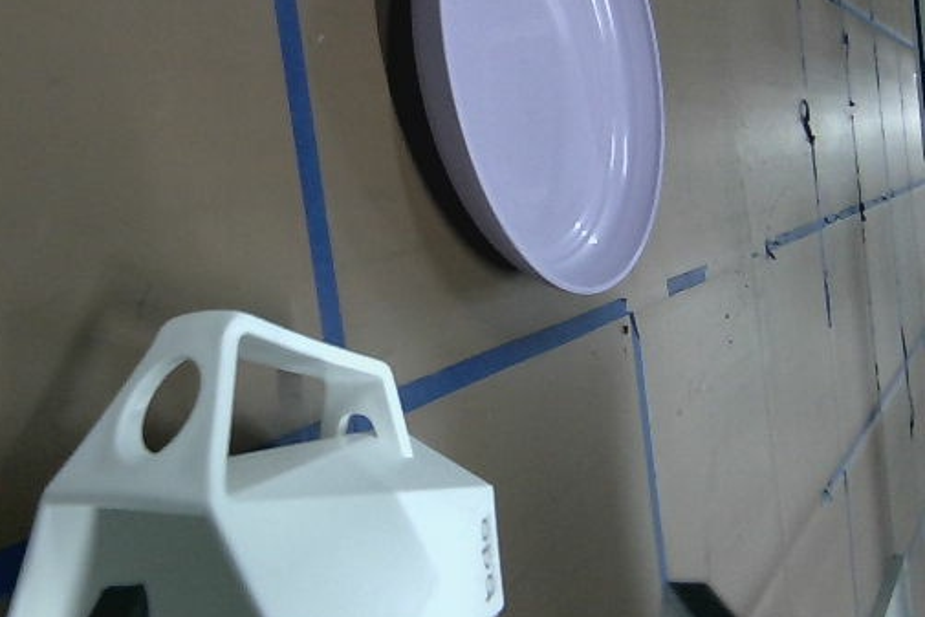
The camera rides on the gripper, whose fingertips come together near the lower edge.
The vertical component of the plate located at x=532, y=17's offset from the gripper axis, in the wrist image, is 155 mm up.
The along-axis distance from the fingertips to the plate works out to 230 mm.
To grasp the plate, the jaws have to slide right.
